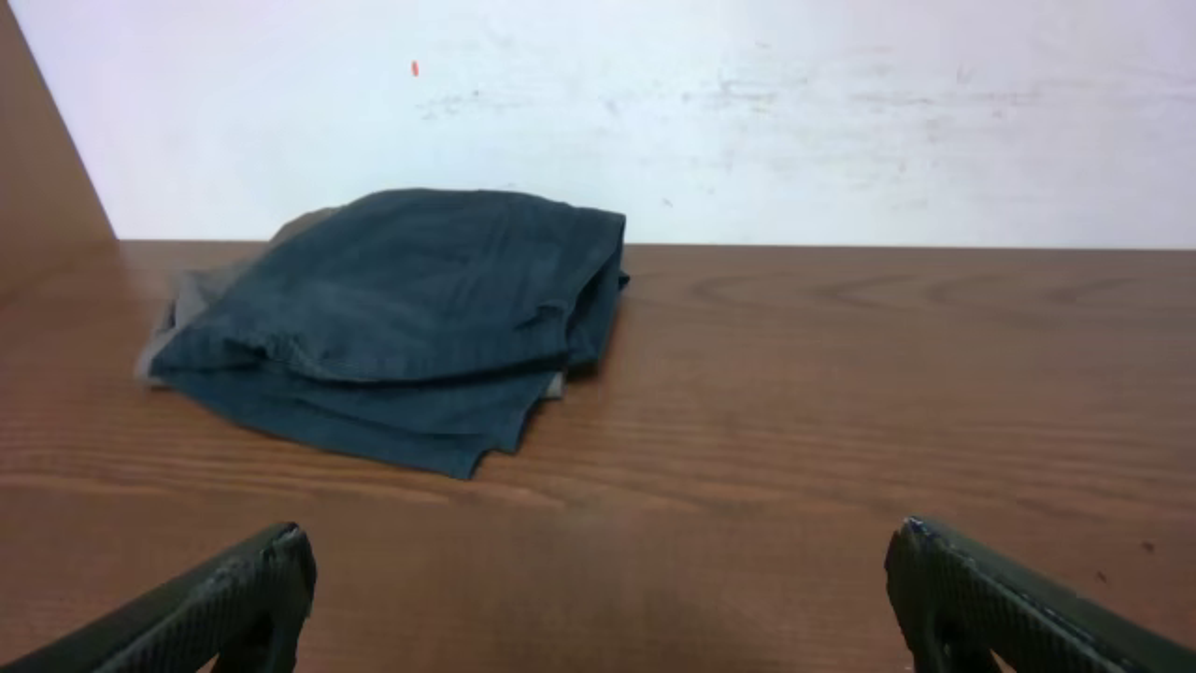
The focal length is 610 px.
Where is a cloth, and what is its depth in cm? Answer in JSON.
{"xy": [380, 346], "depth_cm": 36.0}
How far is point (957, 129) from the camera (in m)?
0.526
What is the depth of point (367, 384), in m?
0.357
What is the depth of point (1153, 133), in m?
0.522
